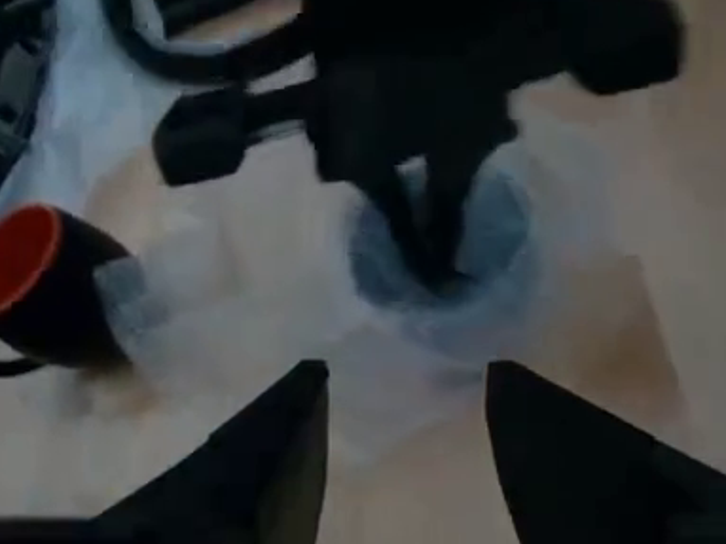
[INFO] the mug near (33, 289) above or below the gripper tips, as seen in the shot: above
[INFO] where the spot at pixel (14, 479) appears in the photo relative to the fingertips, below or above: below
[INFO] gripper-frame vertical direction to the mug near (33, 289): down
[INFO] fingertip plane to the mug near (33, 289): 0.266m
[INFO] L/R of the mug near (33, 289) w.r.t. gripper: left
